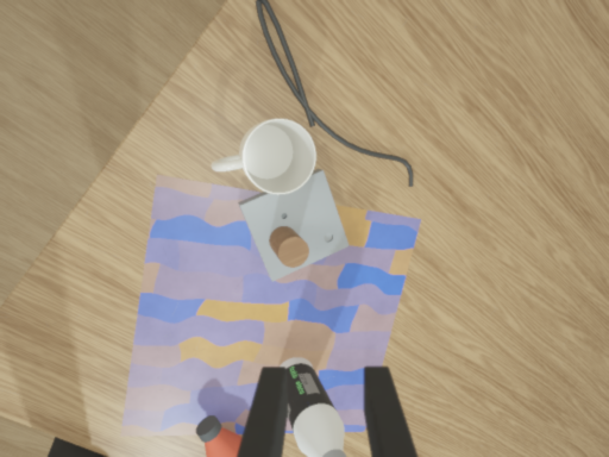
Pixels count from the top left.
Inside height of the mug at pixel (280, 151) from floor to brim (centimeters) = 6.8 cm
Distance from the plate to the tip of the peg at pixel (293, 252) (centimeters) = 5.0 cm
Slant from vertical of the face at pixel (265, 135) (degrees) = 90 degrees
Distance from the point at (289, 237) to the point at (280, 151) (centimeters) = 10.8 cm
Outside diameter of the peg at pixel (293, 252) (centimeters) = 3.5 cm
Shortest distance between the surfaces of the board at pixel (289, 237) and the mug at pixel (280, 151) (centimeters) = 0.8 cm
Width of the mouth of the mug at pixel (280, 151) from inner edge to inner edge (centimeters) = 7.4 cm
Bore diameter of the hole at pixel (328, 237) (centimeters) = 1.2 cm
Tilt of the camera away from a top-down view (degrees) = 22 degrees
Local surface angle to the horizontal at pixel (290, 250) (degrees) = 0 degrees
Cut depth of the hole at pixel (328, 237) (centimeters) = 0.4 cm
